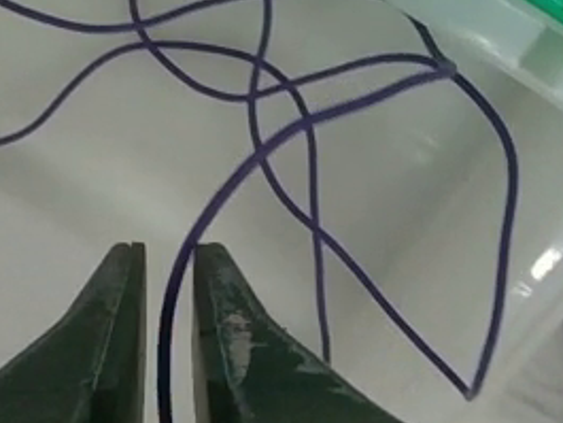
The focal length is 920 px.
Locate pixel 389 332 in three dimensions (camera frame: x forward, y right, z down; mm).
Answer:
(242, 27, 31)

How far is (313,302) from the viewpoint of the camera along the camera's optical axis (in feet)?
0.786

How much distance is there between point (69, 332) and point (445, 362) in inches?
4.63

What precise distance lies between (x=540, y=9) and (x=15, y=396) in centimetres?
9.1

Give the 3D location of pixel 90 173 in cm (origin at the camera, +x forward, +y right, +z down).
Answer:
(22.5, -4.8, -1.0)

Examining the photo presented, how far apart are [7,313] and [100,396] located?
0.167 meters

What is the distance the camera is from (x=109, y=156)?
0.224m

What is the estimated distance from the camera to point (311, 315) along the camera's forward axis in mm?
241

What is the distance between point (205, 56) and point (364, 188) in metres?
0.050

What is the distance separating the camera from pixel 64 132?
0.221 m

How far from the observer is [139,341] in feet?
0.355

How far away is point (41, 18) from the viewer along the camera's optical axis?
0.688ft

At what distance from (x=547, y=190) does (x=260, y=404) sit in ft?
0.407

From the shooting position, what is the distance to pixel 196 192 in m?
0.227

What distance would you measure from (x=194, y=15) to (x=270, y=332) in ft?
0.399

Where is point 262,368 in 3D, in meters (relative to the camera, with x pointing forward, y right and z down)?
(0.094, -0.002, 0.016)

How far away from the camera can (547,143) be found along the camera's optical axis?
0.205 metres

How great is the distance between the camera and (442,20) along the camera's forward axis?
0.136 meters
